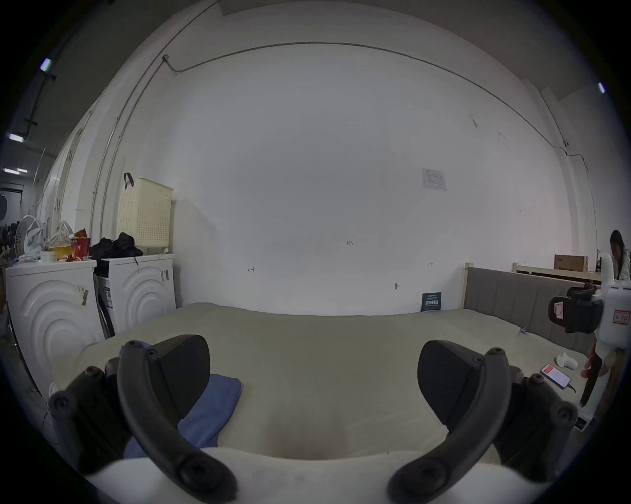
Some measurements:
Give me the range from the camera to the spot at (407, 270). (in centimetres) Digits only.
93.0
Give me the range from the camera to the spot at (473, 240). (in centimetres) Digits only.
91.2
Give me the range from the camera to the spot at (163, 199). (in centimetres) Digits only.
86.7
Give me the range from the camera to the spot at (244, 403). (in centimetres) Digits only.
31.5
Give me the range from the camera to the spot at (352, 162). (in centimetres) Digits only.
90.5
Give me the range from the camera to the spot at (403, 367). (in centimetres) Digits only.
44.3
